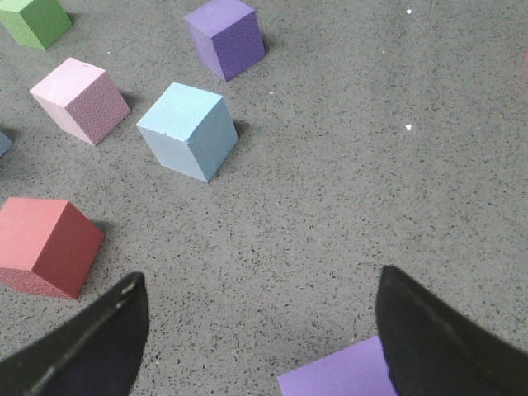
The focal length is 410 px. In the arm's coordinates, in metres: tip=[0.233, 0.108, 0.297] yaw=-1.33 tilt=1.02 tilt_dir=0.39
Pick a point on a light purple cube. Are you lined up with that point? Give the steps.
Light purple cube: at (352, 371)
Spot straight below the gripper: (329, 391)
Offset right in the picture ~ 0.014 m
Offset up in the picture ~ 0.009 m
Picture right, in the arm's axes = (cos(yaw), sin(yaw)) = (cos(-1.33), sin(-1.33)) = (0.238, -0.971)
Picture up, in the arm's axes = (-sin(yaw), cos(yaw)) = (0.971, 0.238)
Move = offset right * picture right + offset up * picture up = 0.014 * (0.238, -0.971) + 0.009 * (0.971, 0.238) = (0.012, -0.011) m
New position = tip + move = (0.233, 0.108) + (0.012, -0.011) = (0.245, 0.097) m
Distance to move = sqrt(0.012**2 + (-0.011)**2) = 0.016 m
Lined up (within 0.02 m)? 0.016 < 0.02, so yes
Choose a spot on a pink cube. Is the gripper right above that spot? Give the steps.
Pink cube: at (77, 94)
Spot straight below the gripper: (329, 391)
Offset right in the picture ~ -0.218 m
Offset up in the picture ~ 0.277 m
Picture right, in the arm's axes = (cos(yaw), sin(yaw)) = (cos(-1.33), sin(-1.33)) = (0.238, -0.971)
Picture up, in the arm's axes = (-sin(yaw), cos(yaw)) = (0.971, 0.238)
Move = offset right * picture right + offset up * picture up = -0.218 * (0.238, -0.971) + 0.277 * (0.971, 0.238) = (0.217, 0.278) m
New position = tip + move = (0.233, 0.108) + (0.217, 0.278) = (0.450, 0.386) m
Distance to move = sqrt(0.217**2 + 0.278**2) = 0.353 m
Lined up (within 0.02 m)? 0.353 >= 0.02, so no
